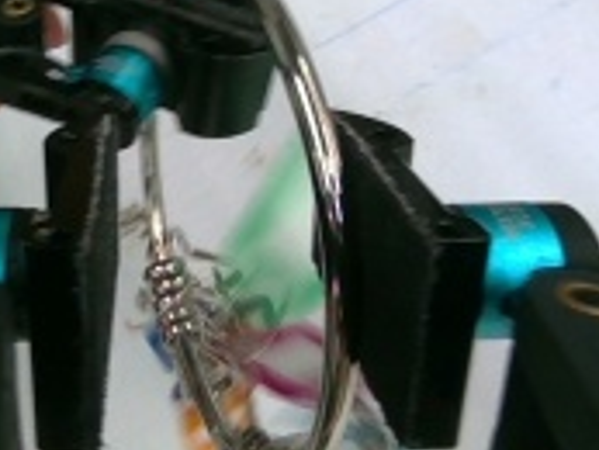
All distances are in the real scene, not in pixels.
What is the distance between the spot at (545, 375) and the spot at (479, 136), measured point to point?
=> Straight line: 0.333 meters.
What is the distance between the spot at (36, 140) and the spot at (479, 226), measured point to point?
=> Straight line: 0.370 meters.
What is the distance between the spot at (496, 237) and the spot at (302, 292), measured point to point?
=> Straight line: 0.281 meters.
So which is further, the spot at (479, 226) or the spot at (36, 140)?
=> That would be the spot at (36, 140).
